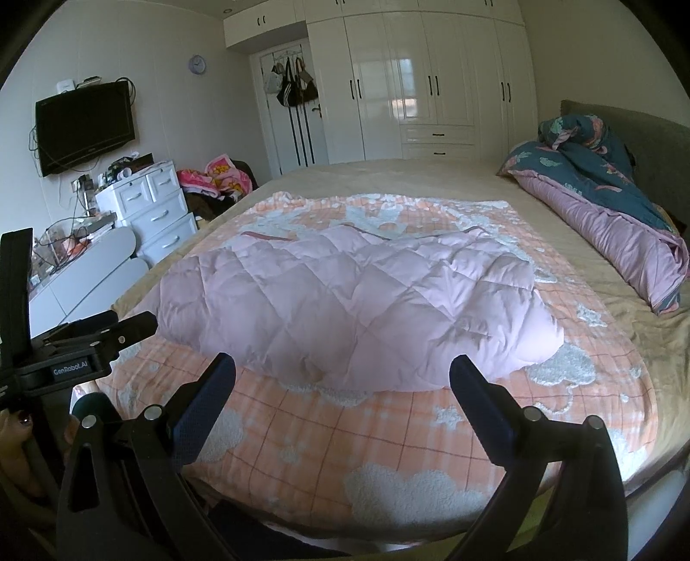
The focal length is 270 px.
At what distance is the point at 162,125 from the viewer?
1524mm

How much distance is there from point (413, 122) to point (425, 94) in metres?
0.35

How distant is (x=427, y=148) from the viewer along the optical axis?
243.4cm

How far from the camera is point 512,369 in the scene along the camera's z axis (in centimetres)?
21.9

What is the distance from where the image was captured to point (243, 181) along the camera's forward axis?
2225 millimetres

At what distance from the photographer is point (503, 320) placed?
0.23 metres

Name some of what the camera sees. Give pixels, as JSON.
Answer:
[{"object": "grey headboard", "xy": [647, 133]}, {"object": "wall TV", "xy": [84, 125]}]

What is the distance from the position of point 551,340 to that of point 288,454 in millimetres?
308

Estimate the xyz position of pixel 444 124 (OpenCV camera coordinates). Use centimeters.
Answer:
(104.7, -164.0, 224.3)

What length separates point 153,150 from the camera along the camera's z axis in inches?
59.34

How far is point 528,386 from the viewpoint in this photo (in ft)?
0.82

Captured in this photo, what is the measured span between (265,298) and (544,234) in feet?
2.44

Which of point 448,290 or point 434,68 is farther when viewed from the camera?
point 434,68

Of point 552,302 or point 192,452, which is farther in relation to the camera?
point 552,302

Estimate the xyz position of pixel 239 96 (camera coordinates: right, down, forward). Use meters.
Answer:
(-1.278, -2.299, 2.474)

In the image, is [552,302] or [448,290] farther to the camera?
[552,302]

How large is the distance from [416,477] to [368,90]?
294.4 cm

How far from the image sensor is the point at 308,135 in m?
3.08
